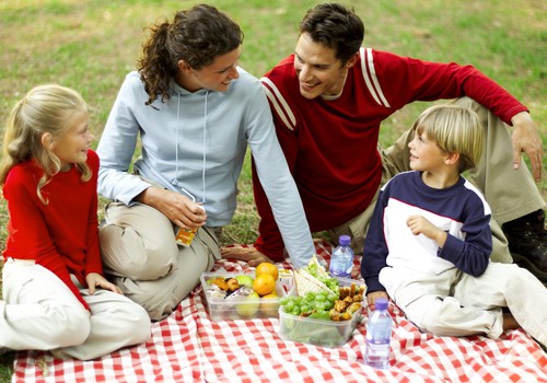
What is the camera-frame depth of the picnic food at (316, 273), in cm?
402.3
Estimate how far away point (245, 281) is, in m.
4.234
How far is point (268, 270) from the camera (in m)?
4.246
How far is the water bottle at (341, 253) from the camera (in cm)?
445.7
